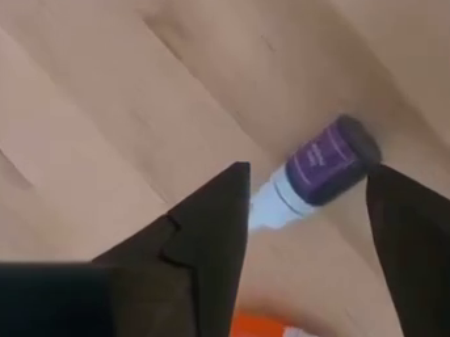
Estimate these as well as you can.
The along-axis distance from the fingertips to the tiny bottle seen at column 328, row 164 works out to 1.2 cm.
